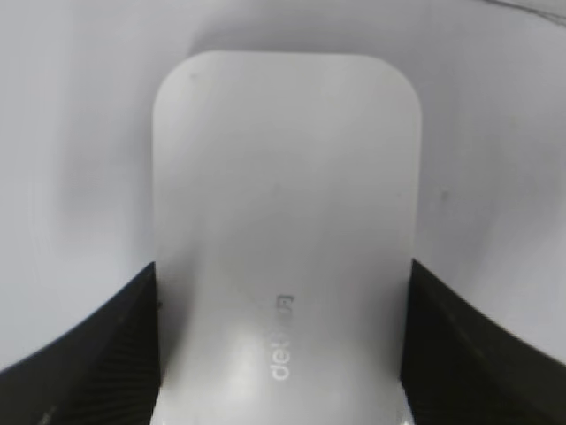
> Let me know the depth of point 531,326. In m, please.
About 0.157 m.
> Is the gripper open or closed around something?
The two dark jaws are held apart, with a pale object between them.
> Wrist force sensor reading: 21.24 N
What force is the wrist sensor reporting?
The wrist sensor is reporting a force of 21.24 N.
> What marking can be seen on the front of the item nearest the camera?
It has small, faint, light-coloured lettering that runs sideways.
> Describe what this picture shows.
A pale grey object with rounded corners sits between two dark gripper fingers, in front of a blurry light grey background.
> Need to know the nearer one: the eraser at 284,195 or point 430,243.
The eraser at 284,195.
